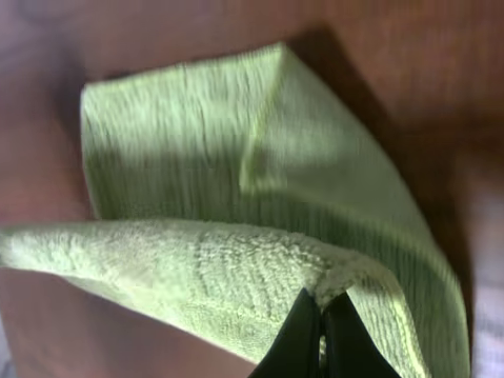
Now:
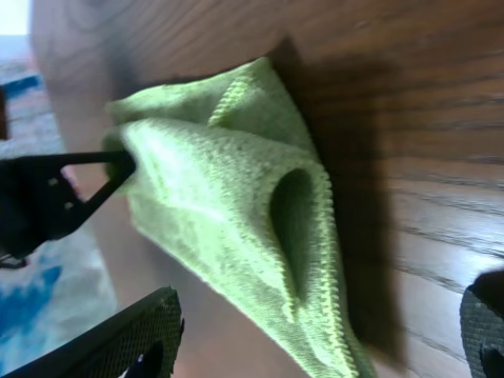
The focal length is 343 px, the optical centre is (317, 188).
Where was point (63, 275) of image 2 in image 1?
out of view
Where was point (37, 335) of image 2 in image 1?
out of view
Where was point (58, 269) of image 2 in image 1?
out of view
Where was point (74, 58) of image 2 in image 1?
[17, 55]
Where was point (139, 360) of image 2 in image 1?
on the gripper
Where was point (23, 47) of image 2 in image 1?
out of view
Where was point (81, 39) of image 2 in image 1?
[37, 33]
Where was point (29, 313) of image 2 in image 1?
out of view
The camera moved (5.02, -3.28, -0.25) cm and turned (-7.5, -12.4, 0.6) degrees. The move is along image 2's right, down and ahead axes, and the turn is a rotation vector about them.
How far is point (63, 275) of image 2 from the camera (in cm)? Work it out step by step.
In image 1: out of view, so can't triangulate
Depth by eye ≈ 101.2 cm
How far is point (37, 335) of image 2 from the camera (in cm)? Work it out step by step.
In image 1: out of view, so can't triangulate
Depth by eye ≈ 98.4 cm
